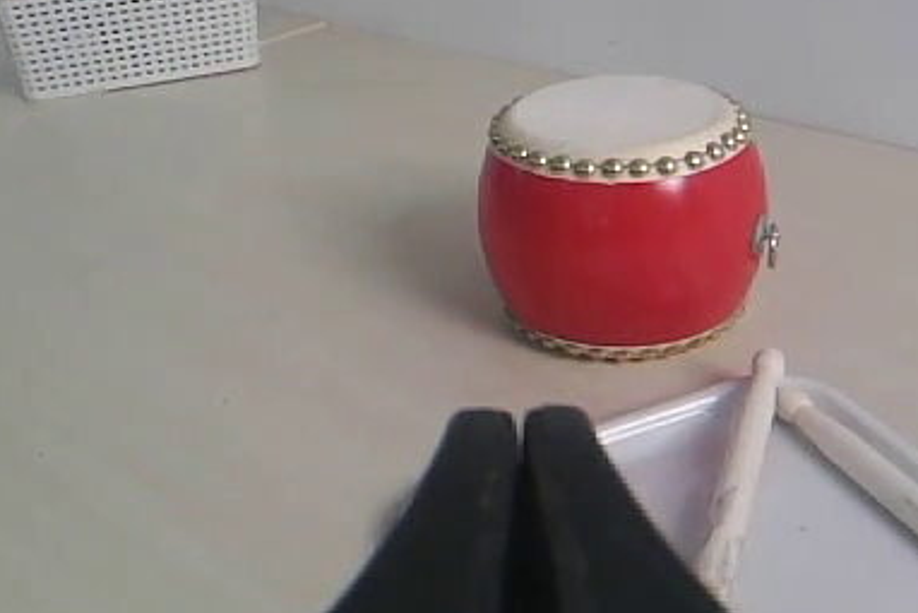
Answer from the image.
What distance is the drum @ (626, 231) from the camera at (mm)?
Approx. 515 mm.
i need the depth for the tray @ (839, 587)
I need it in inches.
Approx. 16.0 in.
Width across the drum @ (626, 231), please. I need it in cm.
Approx. 13.4 cm.
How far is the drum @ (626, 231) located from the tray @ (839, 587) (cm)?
Approx. 16.9 cm.
